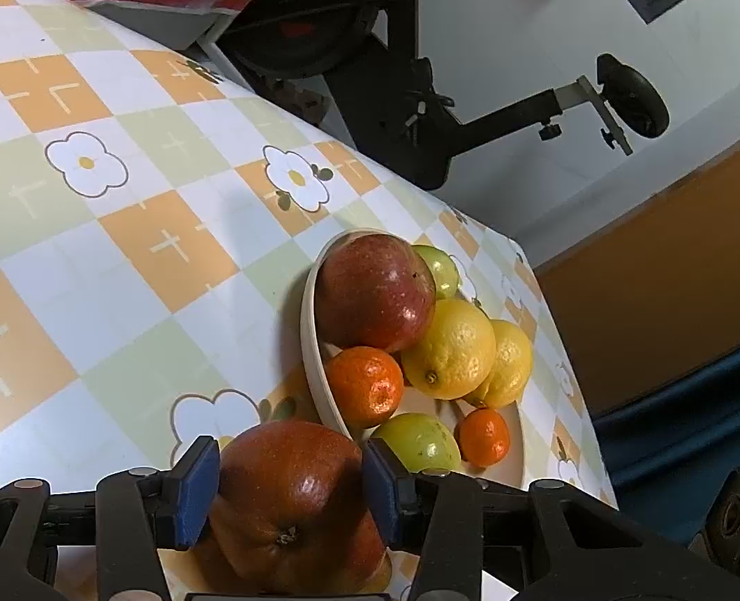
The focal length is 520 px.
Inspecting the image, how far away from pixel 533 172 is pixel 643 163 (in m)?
0.327

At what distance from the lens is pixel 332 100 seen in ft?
4.564

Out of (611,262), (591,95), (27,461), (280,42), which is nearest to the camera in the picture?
(27,461)

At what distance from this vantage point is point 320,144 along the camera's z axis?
1.325 feet

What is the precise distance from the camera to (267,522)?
134mm

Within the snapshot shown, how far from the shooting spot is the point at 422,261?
27.4 centimetres

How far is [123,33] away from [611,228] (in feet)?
2.673

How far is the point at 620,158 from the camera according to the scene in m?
1.299

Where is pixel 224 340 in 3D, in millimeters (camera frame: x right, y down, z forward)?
(-65, 18, 228)

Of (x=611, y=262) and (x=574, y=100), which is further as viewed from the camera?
(x=574, y=100)

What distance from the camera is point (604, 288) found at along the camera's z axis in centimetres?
88.5

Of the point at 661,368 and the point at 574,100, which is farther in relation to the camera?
the point at 574,100

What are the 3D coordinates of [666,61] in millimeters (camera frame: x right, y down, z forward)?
(822, -639, 1134)

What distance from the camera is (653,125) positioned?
3.114 ft

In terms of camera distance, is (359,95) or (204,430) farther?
(359,95)

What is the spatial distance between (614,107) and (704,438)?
700 millimetres

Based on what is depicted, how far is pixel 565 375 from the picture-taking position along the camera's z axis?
0.572 metres

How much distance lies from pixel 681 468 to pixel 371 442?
0.840m

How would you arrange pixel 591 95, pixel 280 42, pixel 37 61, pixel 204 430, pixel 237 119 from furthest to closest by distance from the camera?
pixel 280 42, pixel 591 95, pixel 237 119, pixel 37 61, pixel 204 430

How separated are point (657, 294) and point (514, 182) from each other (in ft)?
2.247

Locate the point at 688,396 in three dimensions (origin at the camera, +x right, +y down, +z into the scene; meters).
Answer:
(0.624, 0.172, 0.859)

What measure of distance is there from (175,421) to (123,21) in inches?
38.51

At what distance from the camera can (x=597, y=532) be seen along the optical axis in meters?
0.080
